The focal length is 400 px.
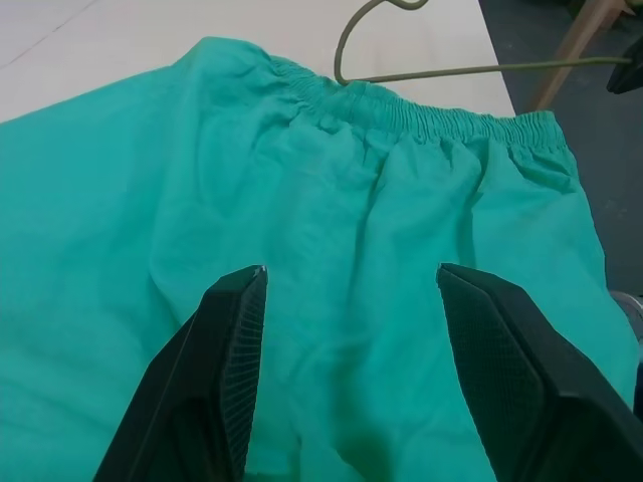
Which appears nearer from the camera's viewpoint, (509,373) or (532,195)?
(509,373)

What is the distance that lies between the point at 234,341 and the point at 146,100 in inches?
8.41

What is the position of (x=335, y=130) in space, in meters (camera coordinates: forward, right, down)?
(0.246, 0.008, -0.070)

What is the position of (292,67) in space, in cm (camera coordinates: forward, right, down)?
(26.3, -2.0, -11.7)

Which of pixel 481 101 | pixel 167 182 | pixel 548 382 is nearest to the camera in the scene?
pixel 548 382

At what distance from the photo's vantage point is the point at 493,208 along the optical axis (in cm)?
21.4

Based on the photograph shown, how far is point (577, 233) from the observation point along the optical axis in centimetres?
21.1

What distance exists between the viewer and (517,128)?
266 millimetres

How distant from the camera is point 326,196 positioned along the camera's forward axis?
0.204m

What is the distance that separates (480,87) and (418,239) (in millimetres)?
209

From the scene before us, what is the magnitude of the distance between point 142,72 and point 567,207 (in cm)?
29.2

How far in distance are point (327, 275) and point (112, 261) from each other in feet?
0.308

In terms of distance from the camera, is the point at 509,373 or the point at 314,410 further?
the point at 314,410

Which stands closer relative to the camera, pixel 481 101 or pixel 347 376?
pixel 347 376

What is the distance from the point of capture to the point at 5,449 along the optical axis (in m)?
0.115

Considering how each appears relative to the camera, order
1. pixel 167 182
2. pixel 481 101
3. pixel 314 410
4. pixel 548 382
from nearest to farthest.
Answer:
pixel 548 382 < pixel 314 410 < pixel 167 182 < pixel 481 101

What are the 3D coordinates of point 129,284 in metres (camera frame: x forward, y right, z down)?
(0.164, -0.081, 0.018)

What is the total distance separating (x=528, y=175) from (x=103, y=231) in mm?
239

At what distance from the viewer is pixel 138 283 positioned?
0.165 meters

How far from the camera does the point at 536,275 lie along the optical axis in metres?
0.192

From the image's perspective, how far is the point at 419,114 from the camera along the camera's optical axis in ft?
0.830

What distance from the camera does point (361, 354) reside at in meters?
0.152

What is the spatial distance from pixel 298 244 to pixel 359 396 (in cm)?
7.2
